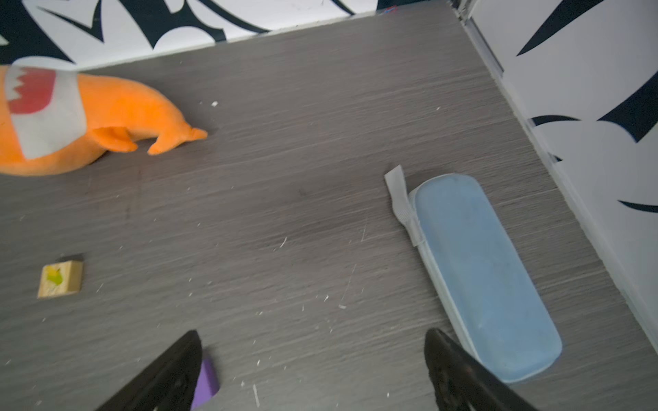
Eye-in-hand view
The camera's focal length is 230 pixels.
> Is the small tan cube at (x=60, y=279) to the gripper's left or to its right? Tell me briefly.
Left, that's it.
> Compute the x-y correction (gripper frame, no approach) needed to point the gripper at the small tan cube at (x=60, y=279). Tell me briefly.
Move 10.4 inches to the left and 3.3 inches down.
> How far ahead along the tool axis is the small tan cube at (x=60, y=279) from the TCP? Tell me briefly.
Close to 4.9 inches.
